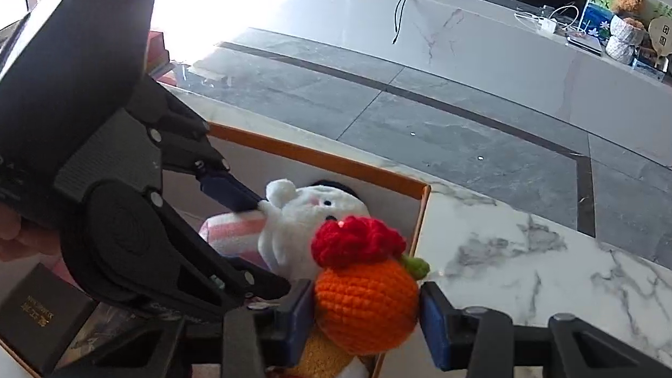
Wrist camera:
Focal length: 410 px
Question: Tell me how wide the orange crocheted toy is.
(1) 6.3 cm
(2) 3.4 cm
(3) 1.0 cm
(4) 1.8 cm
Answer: 2

